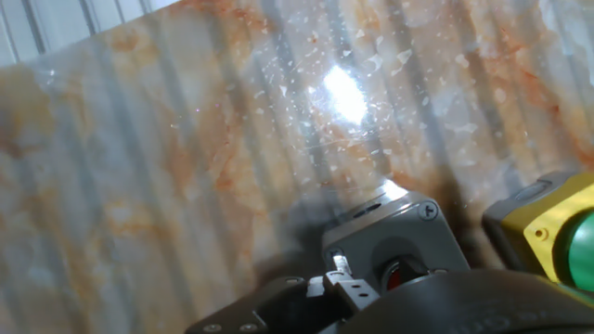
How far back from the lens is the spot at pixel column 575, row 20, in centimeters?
The spot at pixel column 575, row 20 sits about 31.6 cm away.

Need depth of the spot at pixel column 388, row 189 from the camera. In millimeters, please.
About 327 mm.

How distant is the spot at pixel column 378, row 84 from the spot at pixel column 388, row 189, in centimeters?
My estimate is 8.2 cm.

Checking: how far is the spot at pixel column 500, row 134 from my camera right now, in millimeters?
That's 321 mm.

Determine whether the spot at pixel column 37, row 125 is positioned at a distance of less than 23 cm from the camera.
no

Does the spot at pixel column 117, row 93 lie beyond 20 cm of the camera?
yes

